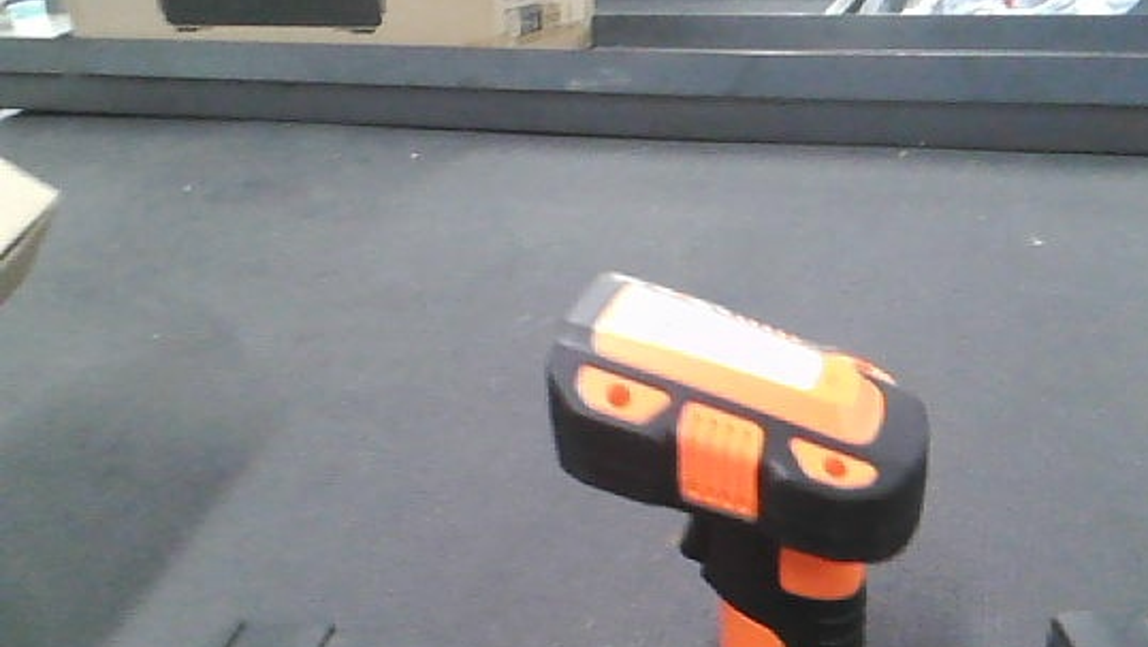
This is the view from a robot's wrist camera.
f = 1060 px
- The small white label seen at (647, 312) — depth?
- 28.6 centimetres, roughly.
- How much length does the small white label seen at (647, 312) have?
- My estimate is 5.9 centimetres.
